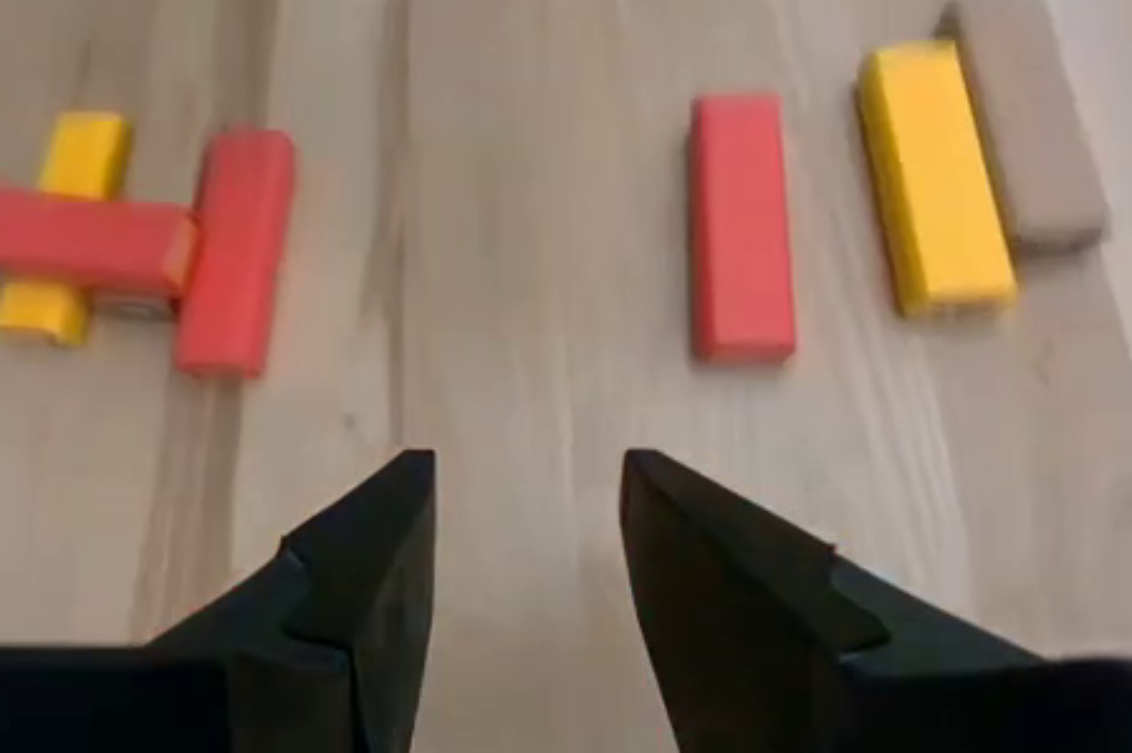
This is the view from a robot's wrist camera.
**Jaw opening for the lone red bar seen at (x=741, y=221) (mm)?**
26 mm wide.

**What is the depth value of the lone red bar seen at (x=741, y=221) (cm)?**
21.7 cm or so.

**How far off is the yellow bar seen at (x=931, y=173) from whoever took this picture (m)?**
About 0.212 m from the camera.

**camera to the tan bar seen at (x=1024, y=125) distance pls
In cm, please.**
Somewhere near 21.3 cm.

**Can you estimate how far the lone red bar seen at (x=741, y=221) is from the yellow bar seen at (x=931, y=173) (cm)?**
~5.0 cm

